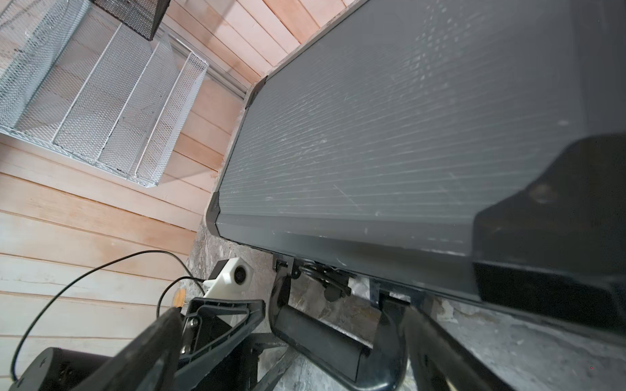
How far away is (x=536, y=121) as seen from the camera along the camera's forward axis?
0.279 ft

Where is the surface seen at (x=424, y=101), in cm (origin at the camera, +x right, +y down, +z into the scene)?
(5.5, -4.4, 11.8)

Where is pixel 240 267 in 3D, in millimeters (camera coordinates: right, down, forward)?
(-71, 66, 218)

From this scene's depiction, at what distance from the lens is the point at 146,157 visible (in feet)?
1.61

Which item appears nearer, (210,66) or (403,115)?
(403,115)

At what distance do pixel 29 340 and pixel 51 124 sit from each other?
1.325 feet

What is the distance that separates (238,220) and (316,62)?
160mm

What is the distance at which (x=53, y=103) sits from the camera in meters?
0.41

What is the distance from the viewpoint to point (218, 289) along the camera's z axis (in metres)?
0.20

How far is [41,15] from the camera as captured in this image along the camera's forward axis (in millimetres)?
385

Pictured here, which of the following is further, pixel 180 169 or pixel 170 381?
pixel 180 169

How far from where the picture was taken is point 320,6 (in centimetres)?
45.1

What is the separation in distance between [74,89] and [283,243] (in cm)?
59.0

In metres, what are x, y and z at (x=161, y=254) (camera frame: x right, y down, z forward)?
(-0.402, 0.146, 0.573)

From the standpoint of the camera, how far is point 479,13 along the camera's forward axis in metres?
0.12

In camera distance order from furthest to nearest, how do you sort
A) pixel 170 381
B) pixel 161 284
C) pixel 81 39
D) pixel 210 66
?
1. pixel 210 66
2. pixel 161 284
3. pixel 81 39
4. pixel 170 381

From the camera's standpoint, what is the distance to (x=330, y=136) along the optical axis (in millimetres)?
160

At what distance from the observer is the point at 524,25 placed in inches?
3.91

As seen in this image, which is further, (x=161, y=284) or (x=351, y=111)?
(x=161, y=284)

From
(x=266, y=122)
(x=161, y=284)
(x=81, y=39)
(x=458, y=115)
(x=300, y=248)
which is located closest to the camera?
(x=458, y=115)

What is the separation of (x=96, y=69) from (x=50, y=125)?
136 millimetres

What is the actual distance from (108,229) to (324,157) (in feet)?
1.99

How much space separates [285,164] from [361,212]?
8.9 centimetres
